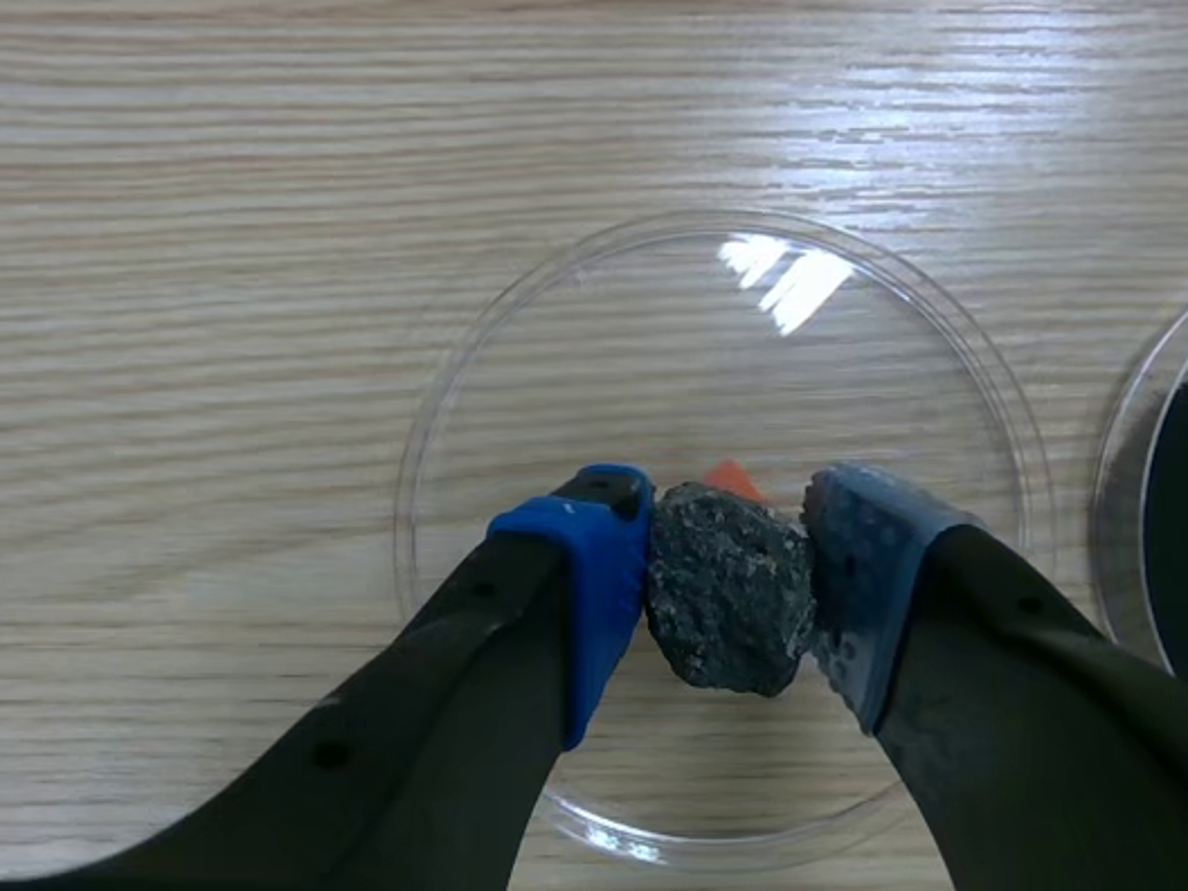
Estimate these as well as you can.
Could you tell me how far apart the dark rock located at (727, 572) and the petri dish located at (682, 343) really are, in millimetres? 35 millimetres
From this photo, how wide is the dark rock located at (727, 572), in millimetres? 25 millimetres
